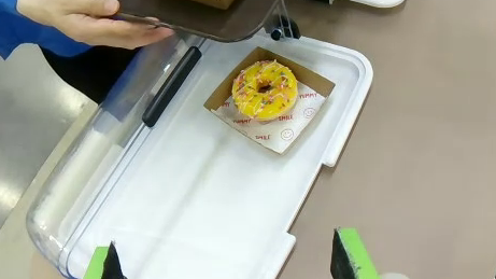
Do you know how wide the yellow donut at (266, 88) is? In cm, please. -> Just about 9.0 centimetres.
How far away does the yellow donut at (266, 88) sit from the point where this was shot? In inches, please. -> That's 21.5 inches.
